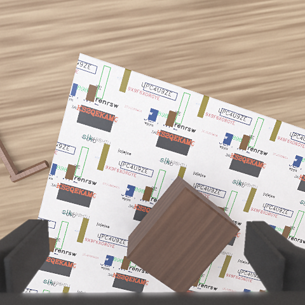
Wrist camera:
Query: The hex key is the target. How far do I shift sideways and vertically to align? Use centimetres. Roughly is fine.
Result: Left 11cm, then up 1cm.
Query: whats the distance gripper tips -> the block at column 180, row 236
Use centimetres. Roughly is fine.
Result: 7cm.
Query: how far do I still have to push forward to be even with the hex key
Use centimetres. Roughly is fine.
Result: 14cm.
